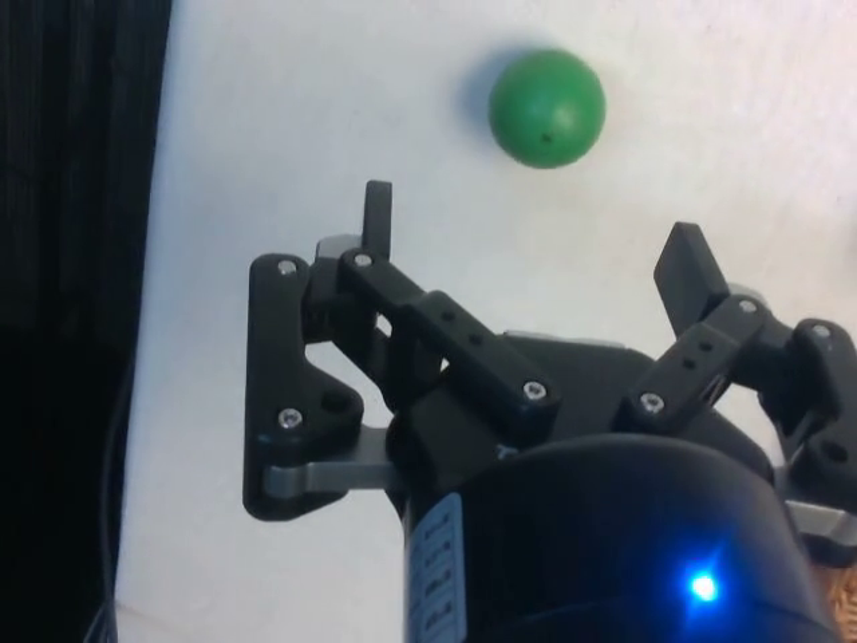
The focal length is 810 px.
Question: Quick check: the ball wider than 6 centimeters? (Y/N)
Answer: N

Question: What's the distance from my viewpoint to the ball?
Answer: 29 centimeters

